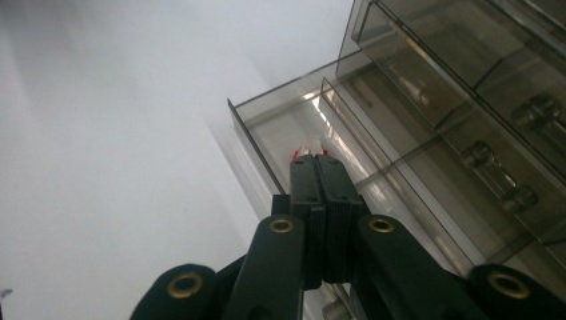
How much farther from the viewer is pixel (134,30) than pixel (323,146)? Use millimetres. Roughly 40 millimeters.
Depth reading at pixel (470,140)? Use millimetres. Roughly 140 millimeters.
Which sits further from the lens, pixel (351,267) or pixel (78,194)? Pixel (78,194).
Not the pixel distance, the real one: how far is pixel (473,259) from pixel (351,267)? Use millimetres. Roughly 134 millimeters.
What's the distance to pixel (473,259) from the camera position? Use millimetres. Roughly 164 millimeters.
Would you say pixel (224,88) lies more than 100 millimeters from where the camera is? Write 1 for yes and 0 for no. 1
how far apart pixel (323,146) and pixel (78,194)
Use millimetres. Roughly 153 millimeters.
